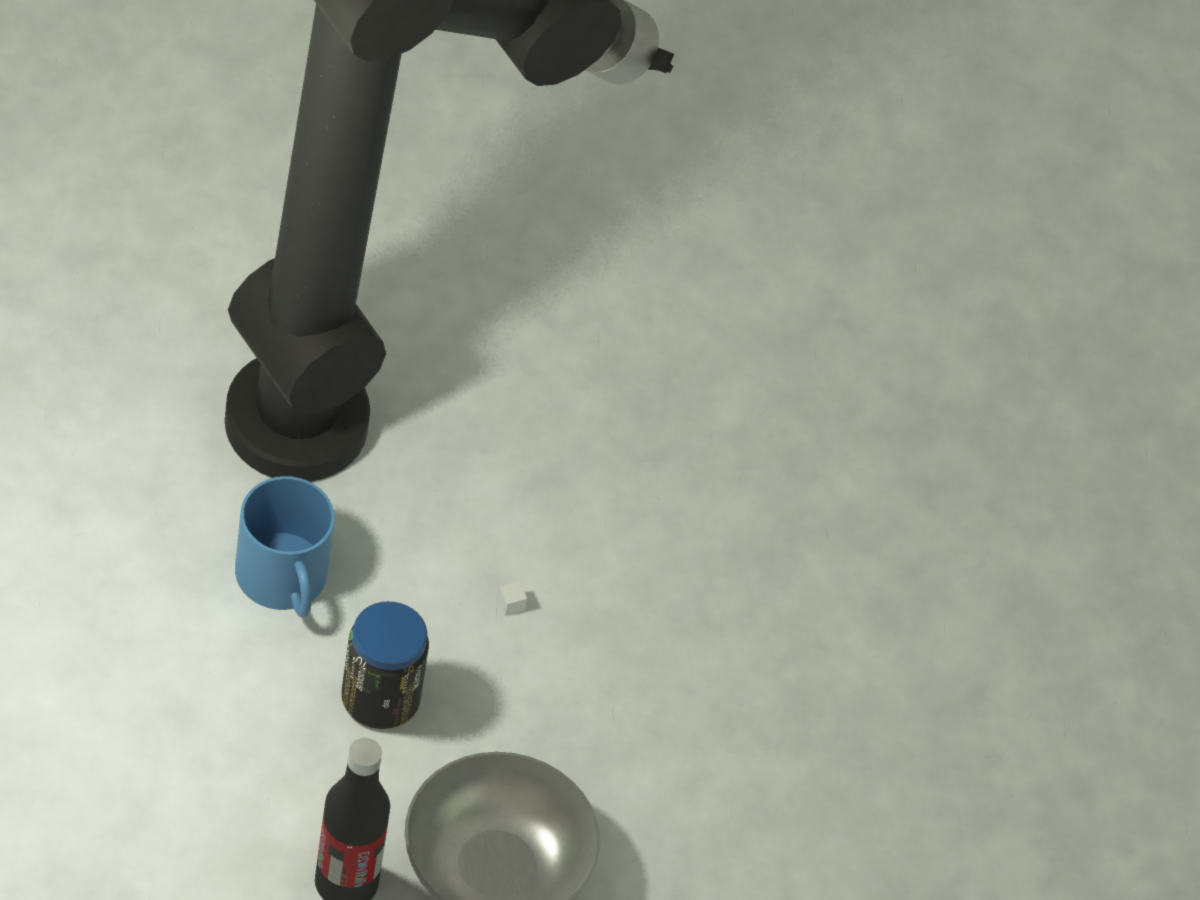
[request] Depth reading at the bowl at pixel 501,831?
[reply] 518 cm
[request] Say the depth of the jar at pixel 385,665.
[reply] 514 cm
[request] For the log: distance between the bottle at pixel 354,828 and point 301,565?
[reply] 33 cm
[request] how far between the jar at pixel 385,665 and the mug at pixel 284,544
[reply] 25 cm
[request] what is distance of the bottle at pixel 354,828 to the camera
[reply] 500 cm
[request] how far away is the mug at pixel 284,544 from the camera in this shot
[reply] 534 cm
